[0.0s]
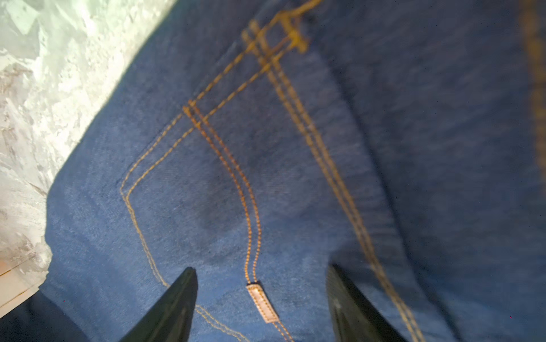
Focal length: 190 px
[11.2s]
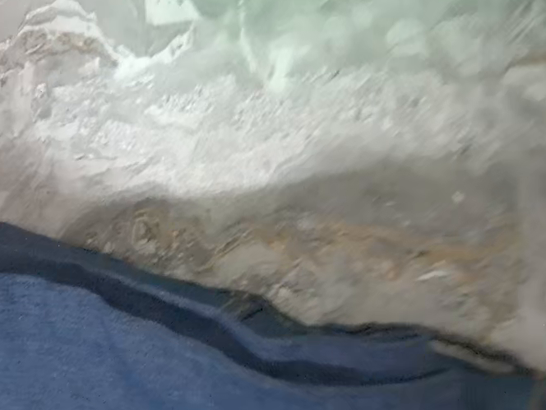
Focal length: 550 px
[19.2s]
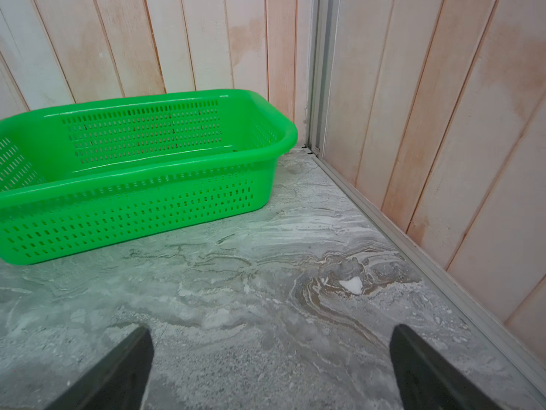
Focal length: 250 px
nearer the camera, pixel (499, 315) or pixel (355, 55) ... pixel (499, 315)
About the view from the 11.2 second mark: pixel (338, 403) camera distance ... 0.164 m
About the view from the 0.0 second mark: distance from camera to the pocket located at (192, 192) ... 0.107 m
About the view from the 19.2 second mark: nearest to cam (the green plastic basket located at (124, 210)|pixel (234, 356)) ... pixel (234, 356)
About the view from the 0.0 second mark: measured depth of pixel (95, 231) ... 0.161 m
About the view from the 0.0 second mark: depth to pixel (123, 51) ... 0.111 m
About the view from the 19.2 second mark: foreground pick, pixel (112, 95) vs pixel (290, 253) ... pixel (290, 253)
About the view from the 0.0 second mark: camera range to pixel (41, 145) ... 0.189 m
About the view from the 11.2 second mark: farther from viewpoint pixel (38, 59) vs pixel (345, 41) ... pixel (38, 59)
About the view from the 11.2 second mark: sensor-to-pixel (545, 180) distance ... 0.186 m
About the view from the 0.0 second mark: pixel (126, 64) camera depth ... 0.113 m
